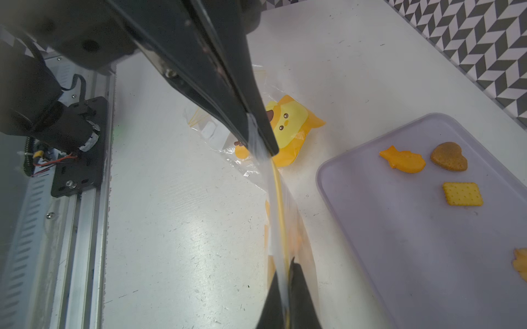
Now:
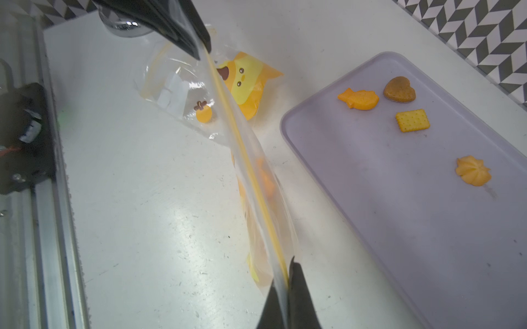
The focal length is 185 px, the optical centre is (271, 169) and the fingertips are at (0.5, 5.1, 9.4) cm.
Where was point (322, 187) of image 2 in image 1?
[353, 254]
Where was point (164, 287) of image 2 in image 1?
[176, 328]
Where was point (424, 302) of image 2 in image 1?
out of view
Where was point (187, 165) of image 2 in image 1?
[219, 199]
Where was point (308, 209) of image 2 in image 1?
[335, 274]
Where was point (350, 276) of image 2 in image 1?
out of view
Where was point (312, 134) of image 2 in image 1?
[348, 190]
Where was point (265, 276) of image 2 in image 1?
out of view
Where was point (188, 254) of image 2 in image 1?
[205, 296]
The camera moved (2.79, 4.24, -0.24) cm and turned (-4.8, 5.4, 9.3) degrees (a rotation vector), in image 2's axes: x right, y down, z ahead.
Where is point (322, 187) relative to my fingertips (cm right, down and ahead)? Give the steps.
In image 1: (353, 254)
Lens distortion: small, but non-square pixels can throw off triangulation
Depth by eye ≈ 27.1 cm
Right of the camera = (x - centre x) · depth / focal length = (322 - 271) · 27.1 / 185 = 7.5 cm
Down from the camera = (y - centre y) · depth / focal length = (187 - 169) · 27.1 / 185 = 2.6 cm
From the fingertips = (right, down, depth) - fingertips = (7.5, 2.6, 27.1) - (0.5, 5.1, 9.4) = (7.0, -2.5, 17.7) cm
Between the fingers? no
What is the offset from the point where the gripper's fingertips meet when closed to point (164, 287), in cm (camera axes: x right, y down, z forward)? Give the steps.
In image 1: (176, 328)
Lens distortion: small
Without the rotation = (176, 328) rotated by (4.8, -5.4, -9.3) degrees = (186, 323)
Parallax in y = 323 - 287 = 36 px
Pixels from centre = 323 - 169 = 154 px
Depth = (focal length · move down - pixels from centre · move ahead) / parallax = (185 · 4.24 - 154 · (-0.24)) / 36 = (784.4 - (-36.96)) / 36 = 821.36 / 36 = 22.8 cm
Right of the camera ≈ -13.3 cm
Down from the camera ≈ 13.6 cm
From the fingertips = (right, down, depth) - fingertips = (-13.3, 13.6, 22.8) - (0.5, 5.1, 9.4) = (-13.8, 8.5, 13.4) cm
Between the fingers? no
